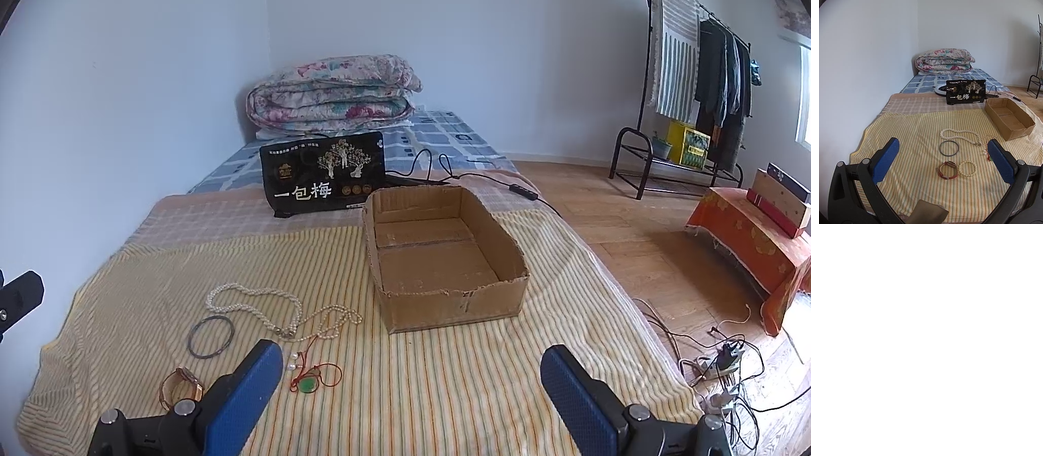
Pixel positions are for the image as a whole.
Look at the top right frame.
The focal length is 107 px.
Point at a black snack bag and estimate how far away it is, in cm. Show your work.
Pixel: (966, 94)
Endpoints: (965, 79), (967, 103)
Size in the image = √((967 - 965)² + (103 - 79)²) = 24 px
Actual size ≈ 13.9 cm
Distance = focal length × actual size / size in the image = 107 × 13.9 / 24 = 62.0 cm
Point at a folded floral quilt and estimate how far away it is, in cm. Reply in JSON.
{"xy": [944, 61], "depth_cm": 122.2}
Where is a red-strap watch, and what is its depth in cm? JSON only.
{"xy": [948, 170], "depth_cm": 28.8}
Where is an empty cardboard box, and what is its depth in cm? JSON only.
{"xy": [1009, 117], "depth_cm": 48.0}
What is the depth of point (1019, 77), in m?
1.751
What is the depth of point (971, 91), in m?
0.594
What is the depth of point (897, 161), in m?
0.307
